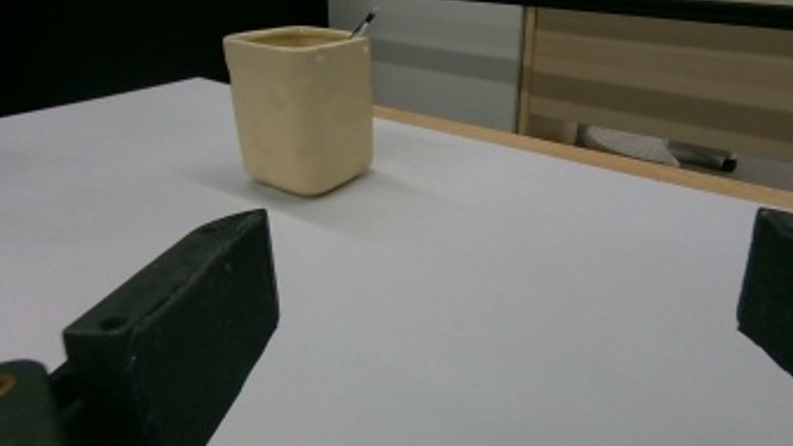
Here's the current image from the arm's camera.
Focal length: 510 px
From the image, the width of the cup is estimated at 9.7 cm.
